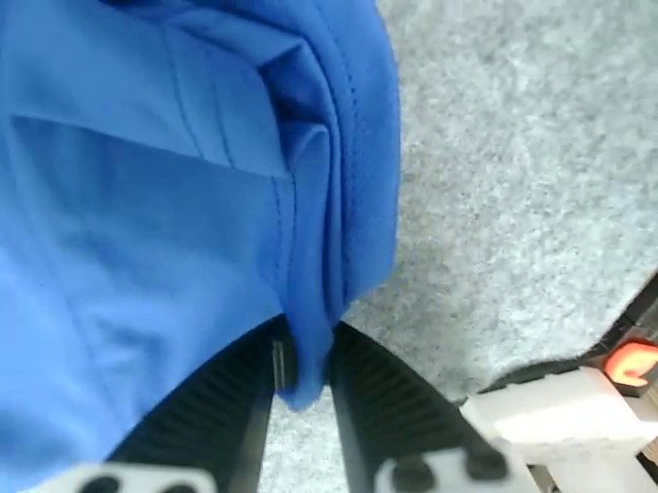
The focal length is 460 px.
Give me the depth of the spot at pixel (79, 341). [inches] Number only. 4.9
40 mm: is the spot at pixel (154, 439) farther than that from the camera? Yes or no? yes
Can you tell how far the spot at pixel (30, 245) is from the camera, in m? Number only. 0.108
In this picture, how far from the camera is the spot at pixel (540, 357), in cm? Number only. 17.7
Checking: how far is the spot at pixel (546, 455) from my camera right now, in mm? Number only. 188
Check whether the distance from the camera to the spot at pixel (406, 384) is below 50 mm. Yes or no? no
